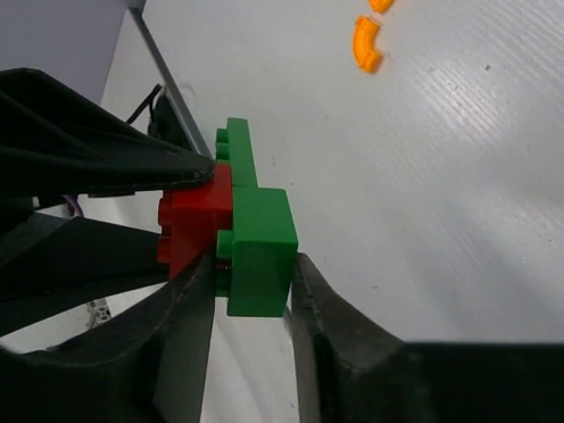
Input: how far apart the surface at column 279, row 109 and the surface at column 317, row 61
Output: The distance separating the surface at column 279, row 109 and the surface at column 317, row 61 is roughly 6.5cm.
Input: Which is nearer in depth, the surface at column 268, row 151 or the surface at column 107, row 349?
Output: Between the surface at column 268, row 151 and the surface at column 107, row 349, the one that comes first in depth is the surface at column 107, row 349.
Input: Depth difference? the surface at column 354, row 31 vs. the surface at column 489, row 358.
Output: The depth of the surface at column 354, row 31 exceeds that of the surface at column 489, row 358 by 31.3cm.
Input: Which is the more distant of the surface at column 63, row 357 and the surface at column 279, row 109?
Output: Looking at the surface at column 63, row 357 and the surface at column 279, row 109, the one further back is the surface at column 279, row 109.
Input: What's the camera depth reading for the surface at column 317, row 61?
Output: The range from the camera to the surface at column 317, row 61 is 38.9cm.
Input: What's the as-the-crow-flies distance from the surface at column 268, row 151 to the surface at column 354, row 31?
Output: The estimated distance from the surface at column 354, row 31 to the surface at column 268, row 151 is 15.1cm.
